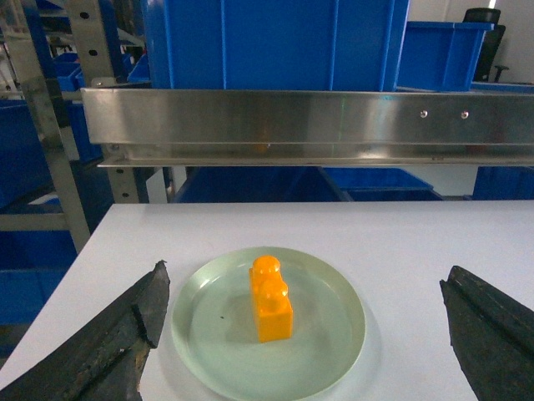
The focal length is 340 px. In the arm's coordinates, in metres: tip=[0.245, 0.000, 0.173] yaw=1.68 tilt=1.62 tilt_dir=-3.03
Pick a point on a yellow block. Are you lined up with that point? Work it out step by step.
Yellow block: at (271, 297)
Spot straight below the gripper: below the image
Offset right in the image ~ -0.008 m
Offset up in the image ~ 0.136 m
Image right, in the arm's axes = (cos(yaw), sin(yaw)) = (cos(1.68), sin(1.68)) = (-0.109, 0.994)
Image up, in the arm's axes = (-sin(yaw), cos(yaw)) = (-0.994, -0.109)
Move = offset right * image right + offset up * image up = -0.008 * (-0.109, 0.994) + 0.136 * (-0.994, -0.109) = (-0.134, -0.023) m
Target = tip + move = (0.245, 0.000) + (-0.134, -0.023) = (0.111, -0.023) m
Length of the move = sqrt((-0.134)**2 + (-0.023)**2) = 0.136 m
Lined up (within 0.02 m)? 0.136 >= 0.02, so no
